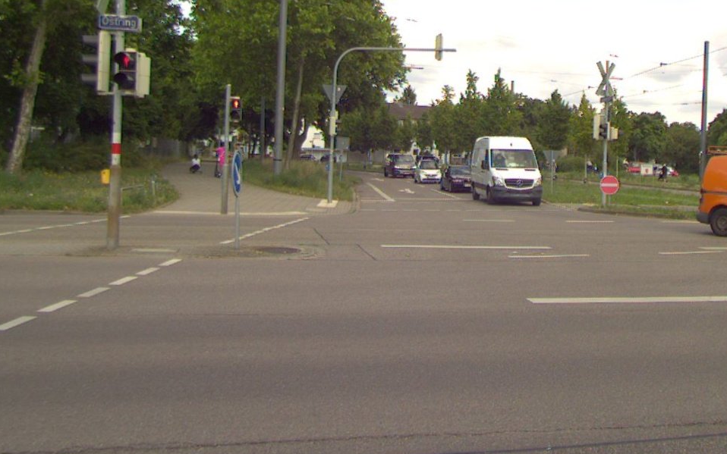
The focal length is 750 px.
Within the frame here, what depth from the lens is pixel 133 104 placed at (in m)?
37.1

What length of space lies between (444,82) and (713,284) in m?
50.8

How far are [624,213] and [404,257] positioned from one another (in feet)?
41.2

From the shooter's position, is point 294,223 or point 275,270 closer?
point 275,270

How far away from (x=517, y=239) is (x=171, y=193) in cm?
1276

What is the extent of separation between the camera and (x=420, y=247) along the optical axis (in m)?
11.5

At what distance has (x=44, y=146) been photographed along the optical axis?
2946 cm

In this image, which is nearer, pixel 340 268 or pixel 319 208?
pixel 340 268

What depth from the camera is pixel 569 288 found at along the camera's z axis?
8.34 meters

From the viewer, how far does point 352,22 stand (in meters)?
35.9

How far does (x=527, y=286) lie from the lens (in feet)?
27.5

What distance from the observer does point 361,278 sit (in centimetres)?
877

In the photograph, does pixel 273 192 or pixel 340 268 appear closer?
pixel 340 268

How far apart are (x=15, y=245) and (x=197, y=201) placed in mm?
10654

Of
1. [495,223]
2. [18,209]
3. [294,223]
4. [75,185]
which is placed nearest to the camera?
[294,223]

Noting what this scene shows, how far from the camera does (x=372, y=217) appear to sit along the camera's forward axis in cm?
1797

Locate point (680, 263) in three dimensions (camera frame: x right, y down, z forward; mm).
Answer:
(4454, 499, 10226)

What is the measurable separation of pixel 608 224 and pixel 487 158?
11393 mm

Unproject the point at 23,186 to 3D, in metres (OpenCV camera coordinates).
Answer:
(-8.45, -1.04, 19.51)

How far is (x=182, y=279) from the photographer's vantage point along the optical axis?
8.53 metres

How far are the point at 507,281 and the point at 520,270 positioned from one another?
0.86 m

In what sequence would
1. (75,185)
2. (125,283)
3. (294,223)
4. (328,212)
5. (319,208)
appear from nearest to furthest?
1. (125,283)
2. (294,223)
3. (328,212)
4. (319,208)
5. (75,185)

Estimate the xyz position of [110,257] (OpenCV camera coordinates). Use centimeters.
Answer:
(-320, 35, 991)
